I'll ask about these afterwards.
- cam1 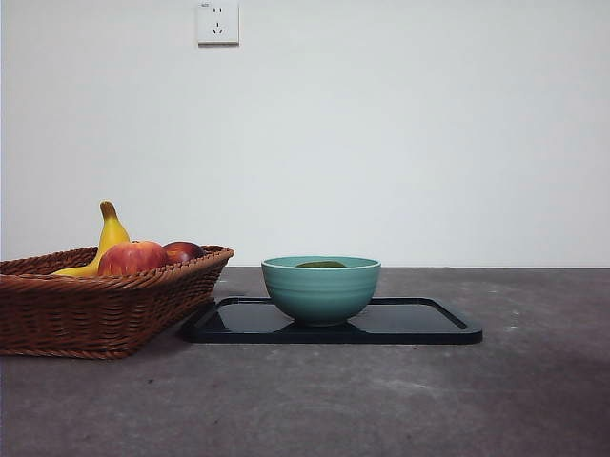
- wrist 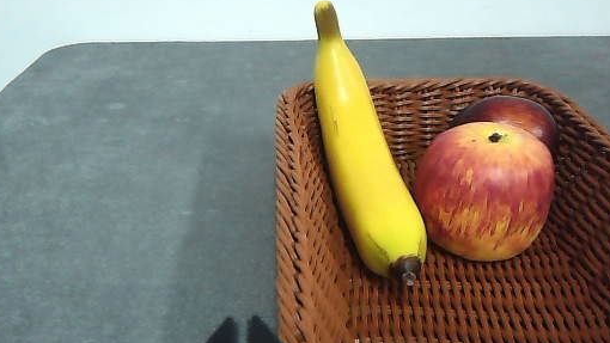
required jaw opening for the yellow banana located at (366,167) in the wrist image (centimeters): 3.8
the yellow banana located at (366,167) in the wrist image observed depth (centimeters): 31.2
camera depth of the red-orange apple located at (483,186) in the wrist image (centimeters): 27.5
